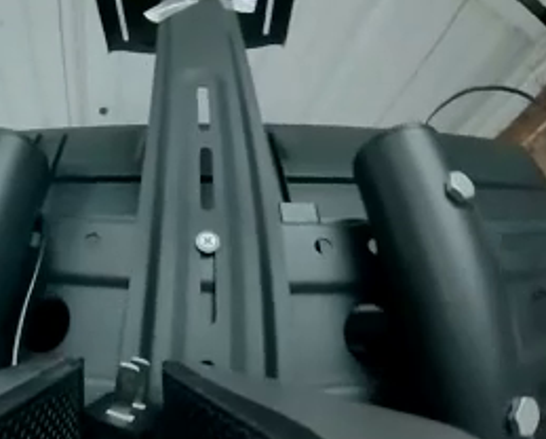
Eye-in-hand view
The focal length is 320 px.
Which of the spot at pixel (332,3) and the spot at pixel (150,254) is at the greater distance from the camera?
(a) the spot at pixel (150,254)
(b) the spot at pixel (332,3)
(b) the spot at pixel (332,3)

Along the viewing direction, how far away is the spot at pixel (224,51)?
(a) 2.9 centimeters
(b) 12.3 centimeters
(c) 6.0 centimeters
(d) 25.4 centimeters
(d) 25.4 centimeters

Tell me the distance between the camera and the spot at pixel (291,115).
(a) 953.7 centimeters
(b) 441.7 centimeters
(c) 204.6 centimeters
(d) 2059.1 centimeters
(c) 204.6 centimeters

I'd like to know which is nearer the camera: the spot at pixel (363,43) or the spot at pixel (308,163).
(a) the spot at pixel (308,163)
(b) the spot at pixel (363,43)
(a) the spot at pixel (308,163)

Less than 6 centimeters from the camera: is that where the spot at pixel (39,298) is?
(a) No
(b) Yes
(a) No

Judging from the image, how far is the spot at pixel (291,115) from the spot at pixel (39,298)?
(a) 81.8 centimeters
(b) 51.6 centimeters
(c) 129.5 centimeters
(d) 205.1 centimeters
(d) 205.1 centimeters

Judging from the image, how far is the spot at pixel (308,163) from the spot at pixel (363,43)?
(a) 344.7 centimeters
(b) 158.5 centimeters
(b) 158.5 centimeters

